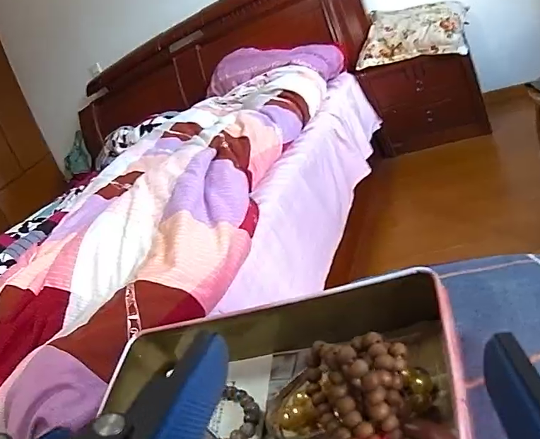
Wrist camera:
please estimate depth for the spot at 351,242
Along the camera's viewing axis, the spot at 351,242 is 160.3 centimetres out.
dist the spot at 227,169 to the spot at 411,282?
The actual distance between the spot at 227,169 and the spot at 411,282 is close to 76.0 centimetres.
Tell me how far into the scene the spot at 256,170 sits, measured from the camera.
The camera is separated from the spot at 256,170 by 107.6 centimetres.
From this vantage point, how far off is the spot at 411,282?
Looking through the camera, the spot at 411,282 is about 21.0 centimetres away.
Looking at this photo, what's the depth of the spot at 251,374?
Seen from the camera, the spot at 251,374 lies at a depth of 26.3 centimetres.
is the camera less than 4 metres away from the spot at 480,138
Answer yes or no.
Yes.
